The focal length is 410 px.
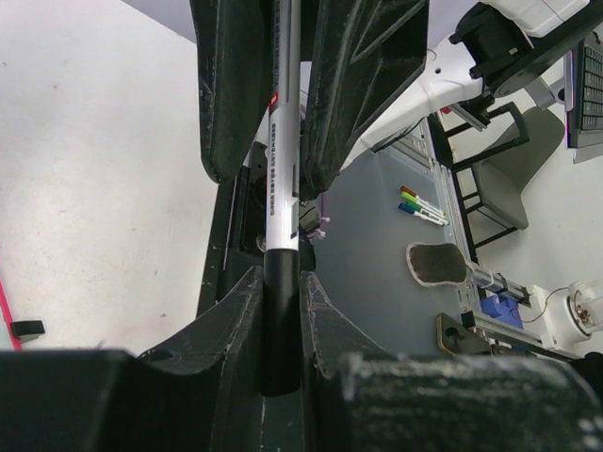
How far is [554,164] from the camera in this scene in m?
2.344

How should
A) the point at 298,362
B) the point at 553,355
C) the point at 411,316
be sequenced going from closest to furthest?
the point at 298,362 → the point at 411,316 → the point at 553,355

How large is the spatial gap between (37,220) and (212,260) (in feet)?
0.647

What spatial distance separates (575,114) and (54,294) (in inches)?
26.43

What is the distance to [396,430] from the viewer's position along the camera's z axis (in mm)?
30

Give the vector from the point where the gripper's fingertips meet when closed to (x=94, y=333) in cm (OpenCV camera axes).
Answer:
(-20.0, 8.9, 25.2)

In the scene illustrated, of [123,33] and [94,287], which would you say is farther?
[123,33]

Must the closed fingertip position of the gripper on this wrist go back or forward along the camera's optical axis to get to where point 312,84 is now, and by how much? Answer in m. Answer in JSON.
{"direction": "back", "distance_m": 0.036}

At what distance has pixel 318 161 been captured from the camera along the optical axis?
114 mm

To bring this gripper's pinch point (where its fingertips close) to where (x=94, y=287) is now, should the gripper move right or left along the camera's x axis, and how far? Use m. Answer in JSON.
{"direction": "left", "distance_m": 0.209}

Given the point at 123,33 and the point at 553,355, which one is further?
the point at 553,355

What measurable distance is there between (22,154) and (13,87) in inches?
3.57

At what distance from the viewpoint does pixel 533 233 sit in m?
2.320

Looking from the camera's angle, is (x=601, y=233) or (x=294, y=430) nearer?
(x=294, y=430)

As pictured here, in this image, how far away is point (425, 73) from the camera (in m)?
0.450

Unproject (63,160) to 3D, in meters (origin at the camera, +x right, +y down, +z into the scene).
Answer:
(-0.271, -0.074, 0.459)

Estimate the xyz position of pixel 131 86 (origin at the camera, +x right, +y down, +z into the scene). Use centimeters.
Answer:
(-23.6, -19.4, 56.3)

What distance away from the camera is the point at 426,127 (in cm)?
110.4

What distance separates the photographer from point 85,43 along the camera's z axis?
548mm

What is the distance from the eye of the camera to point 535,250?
7.497 ft

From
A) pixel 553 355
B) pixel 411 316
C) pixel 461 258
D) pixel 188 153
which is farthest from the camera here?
pixel 553 355

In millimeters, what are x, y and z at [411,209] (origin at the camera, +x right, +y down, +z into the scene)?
(229, -34, 853)

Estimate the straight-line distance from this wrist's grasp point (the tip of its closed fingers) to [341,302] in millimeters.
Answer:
489

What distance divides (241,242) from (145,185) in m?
0.143

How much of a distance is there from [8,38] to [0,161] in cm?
17.6

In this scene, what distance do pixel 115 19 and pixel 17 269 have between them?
16.12 inches

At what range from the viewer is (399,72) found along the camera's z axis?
152mm
